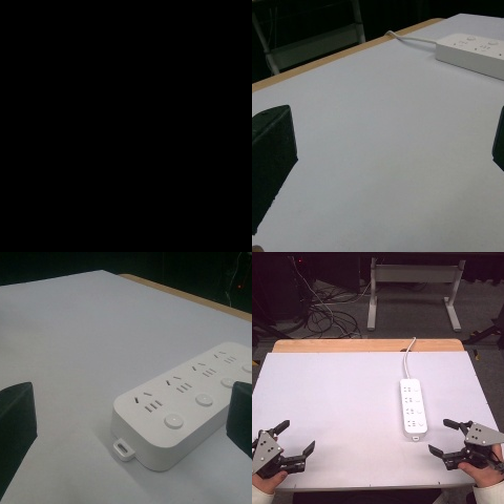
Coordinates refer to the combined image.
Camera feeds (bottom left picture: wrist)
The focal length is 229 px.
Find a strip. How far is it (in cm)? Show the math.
Pixel: (193, 398)
Edge pixels: (167, 372), (214, 430)
Size in the image = √((214 − 167)² + (430 − 372)²) = 75 px
Physical size ≈ 7.0 cm
Depth = focal length × physical size ÷ size in the image = 229 × 7.0 ÷ 75 = 21.4 cm
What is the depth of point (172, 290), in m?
0.61
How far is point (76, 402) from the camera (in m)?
0.24
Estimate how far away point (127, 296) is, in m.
0.52
